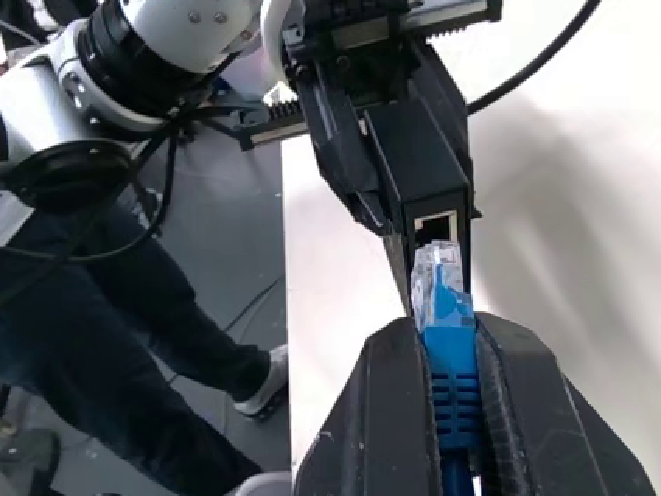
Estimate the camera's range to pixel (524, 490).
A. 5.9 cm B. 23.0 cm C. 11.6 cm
A

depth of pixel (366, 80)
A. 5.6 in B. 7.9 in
B

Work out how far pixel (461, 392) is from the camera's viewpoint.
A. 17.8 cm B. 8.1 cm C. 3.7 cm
B

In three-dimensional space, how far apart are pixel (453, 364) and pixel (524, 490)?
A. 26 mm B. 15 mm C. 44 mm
A

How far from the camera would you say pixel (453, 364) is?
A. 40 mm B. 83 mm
B

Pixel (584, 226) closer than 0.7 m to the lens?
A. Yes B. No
A

